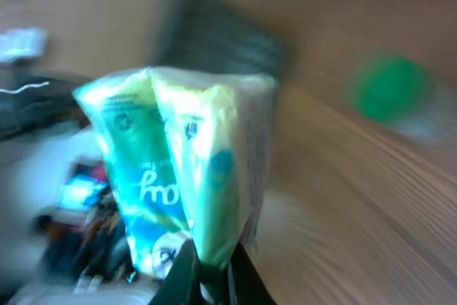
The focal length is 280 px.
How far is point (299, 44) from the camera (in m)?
0.535
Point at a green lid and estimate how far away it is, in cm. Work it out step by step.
Pixel: (393, 84)
Opposite edges: (363, 73), (416, 104)
Apparent span = √((416 − 363)² + (104 − 73)²) = 61 px
Real span ≈ 5.6 cm
Distance from the camera = focal length × real span ÷ apparent span = 280 × 5.6 ÷ 61 = 25.7 cm
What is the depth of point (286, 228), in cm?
44.2
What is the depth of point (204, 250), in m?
0.079
